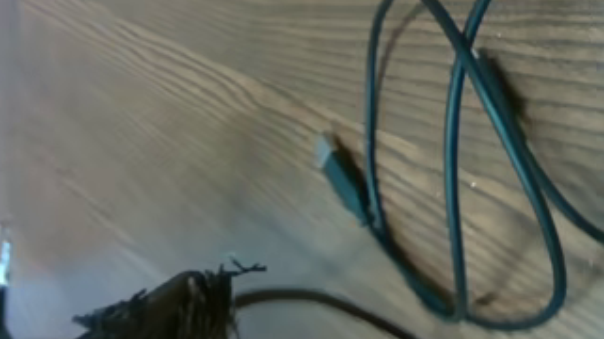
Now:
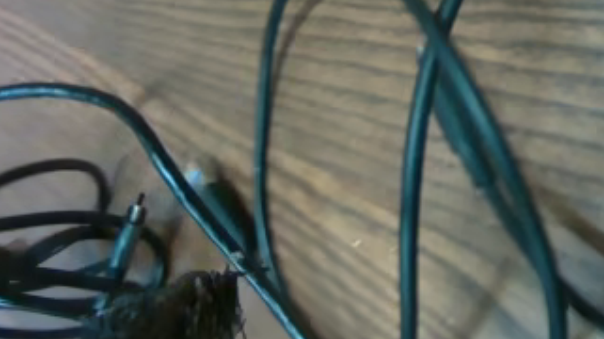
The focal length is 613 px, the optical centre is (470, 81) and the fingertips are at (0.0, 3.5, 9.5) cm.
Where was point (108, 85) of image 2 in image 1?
[243, 89]
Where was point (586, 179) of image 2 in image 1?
[596, 134]
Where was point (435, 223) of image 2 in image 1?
[494, 174]
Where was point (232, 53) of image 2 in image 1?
[342, 60]
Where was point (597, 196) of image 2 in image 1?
out of view
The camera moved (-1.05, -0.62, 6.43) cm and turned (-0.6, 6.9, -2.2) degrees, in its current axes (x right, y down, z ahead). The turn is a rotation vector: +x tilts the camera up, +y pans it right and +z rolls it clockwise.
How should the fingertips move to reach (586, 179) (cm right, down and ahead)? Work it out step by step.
Same point in image 1: (596, 134)
Lens distortion: small
With the camera's turn undone = (596, 134) rotated by (0.6, -6.9, 2.2) degrees = (519, 130)
Shift in x = 519 − 586 = -67 px
Pixels from centre = 519 − 470 = 49 px
Depth = (focal length × move right − pixels from centre × move ahead) ÷ shift = (613 × (-1.05) − 49 × 6.43) ÷ (-67) = (-643.65 − 315.07) ÷ (-67) = -958.72 ÷ (-67) = 14.3 cm
Right of the camera = (x − centre x) × depth ÷ focal length = (586 − 470) × 14.3 ÷ 613 = 2.7 cm
Down from the camera = (y − centre y) × depth ÷ focal length = (179 − 81) × 14.3 ÷ 613 = 2.3 cm
From the fingertips = (right, down, depth) − fingertips = (2.7, 2.3, 14.3) − (0.0, 3.5, 9.5) = (2.7, -1.2, 4.8) cm
If I closed now, would that point be between the fingertips? no
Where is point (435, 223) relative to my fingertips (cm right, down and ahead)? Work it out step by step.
Same point in image 1: (494, 174)
Lens distortion: small
With the camera's turn undone = (494, 174) rotated by (0.6, -6.9, 2.2) degrees = (417, 167)
Shift in y = 167 − 223 = -56 px
Pixels from centre = 167 − 81 = 86 px
Depth = (focal length × move down − pixels from centre × move ahead) ÷ shift = (613 × (-0.62) − 86 × 6.43) ÷ (-56) = (-380.06 − 552.98) ÷ (-56) = -933.04 ÷ (-56) = 16.7 cm
Right of the camera = (x − centre x) × depth ÷ focal length = (435 − 470) × 16.7 ÷ 613 = -1.0 cm
Down from the camera = (y − centre y) × depth ÷ focal length = (223 − 81) × 16.7 ÷ 613 = 3.9 cm
From the fingertips = (right, down, depth) − fingertips = (-1.0, 3.9, 16.7) − (0.0, 3.5, 9.5) = (-1.0, 0.4, 7.2) cm
If I closed now, would that point be between the fingertips? no
